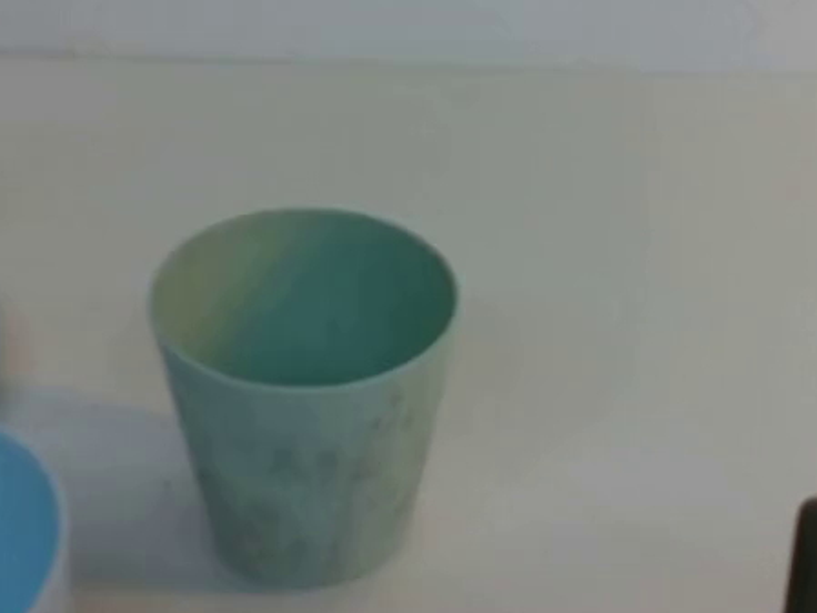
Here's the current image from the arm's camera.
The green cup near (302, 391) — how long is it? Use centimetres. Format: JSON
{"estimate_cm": 10.8}
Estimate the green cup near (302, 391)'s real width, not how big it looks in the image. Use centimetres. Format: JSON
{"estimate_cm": 6.9}
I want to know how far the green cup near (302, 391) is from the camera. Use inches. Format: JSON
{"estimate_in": 10.1}
